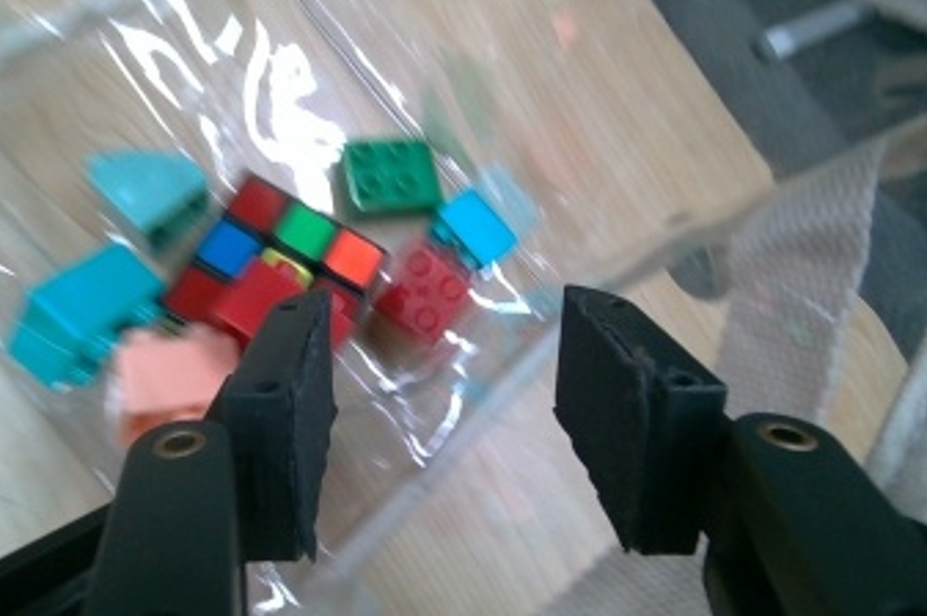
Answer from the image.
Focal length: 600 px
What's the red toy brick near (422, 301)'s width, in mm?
27mm
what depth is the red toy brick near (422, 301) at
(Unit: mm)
217mm
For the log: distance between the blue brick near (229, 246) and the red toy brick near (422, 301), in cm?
7.1cm
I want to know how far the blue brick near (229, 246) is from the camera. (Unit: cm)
18.7cm
